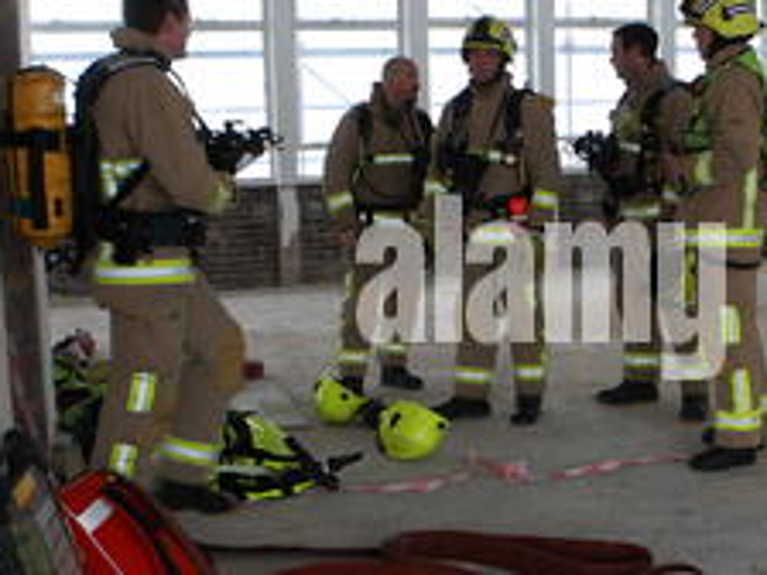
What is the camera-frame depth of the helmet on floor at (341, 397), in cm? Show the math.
Edge pixels: (312, 399), (370, 399)
Real span across the line of sight ≈ 27.1 cm
Apparent span = 370 - 312 = 58 px
Focal length ≈ 1250 px
Depth = focal length * real span / apparent span = 1250 * 27.1 / 58 = 584.1 cm
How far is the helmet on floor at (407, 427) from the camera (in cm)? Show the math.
Edge pixels: (375, 429), (447, 429)
Real span across the line of sight ≈ 29.9 cm
Apparent span = 447 - 375 = 72 px
Depth = focal length * real span / apparent span = 1250 * 29.9 / 72 = 519.1 cm
